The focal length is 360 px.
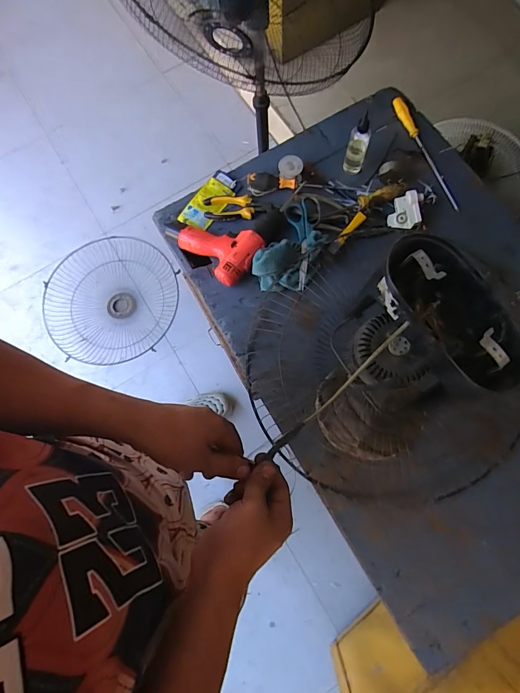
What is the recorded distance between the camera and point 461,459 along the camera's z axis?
0.63 meters

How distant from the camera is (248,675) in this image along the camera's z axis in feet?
3.88

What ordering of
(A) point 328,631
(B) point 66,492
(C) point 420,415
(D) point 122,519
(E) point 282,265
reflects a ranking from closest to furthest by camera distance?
1. (B) point 66,492
2. (D) point 122,519
3. (C) point 420,415
4. (E) point 282,265
5. (A) point 328,631

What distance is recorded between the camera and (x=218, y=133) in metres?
1.70

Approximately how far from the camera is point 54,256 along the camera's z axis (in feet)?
5.13

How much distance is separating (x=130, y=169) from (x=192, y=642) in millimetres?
1981

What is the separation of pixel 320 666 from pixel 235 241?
1.34 metres

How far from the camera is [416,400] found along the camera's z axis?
0.58 metres

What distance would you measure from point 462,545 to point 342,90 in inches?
61.75

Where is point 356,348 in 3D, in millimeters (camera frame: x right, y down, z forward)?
(139, 3, 515)

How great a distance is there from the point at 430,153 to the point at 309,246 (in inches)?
14.69

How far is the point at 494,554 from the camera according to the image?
0.62 meters

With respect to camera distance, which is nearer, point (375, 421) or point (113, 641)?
point (113, 641)

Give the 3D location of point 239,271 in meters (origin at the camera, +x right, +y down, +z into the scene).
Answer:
(-0.040, -0.151, 0.724)

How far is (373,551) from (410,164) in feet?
2.59

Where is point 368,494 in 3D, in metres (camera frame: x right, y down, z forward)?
(0.195, 0.266, 0.647)

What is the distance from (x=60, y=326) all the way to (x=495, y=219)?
1.51m

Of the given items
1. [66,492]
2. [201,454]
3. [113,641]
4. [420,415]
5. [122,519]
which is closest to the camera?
[113,641]

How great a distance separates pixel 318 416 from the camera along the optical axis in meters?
0.65

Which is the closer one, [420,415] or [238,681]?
[420,415]

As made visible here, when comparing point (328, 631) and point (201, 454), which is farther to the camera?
point (328, 631)

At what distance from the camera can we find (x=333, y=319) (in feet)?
2.16

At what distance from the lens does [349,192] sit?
31.04 inches
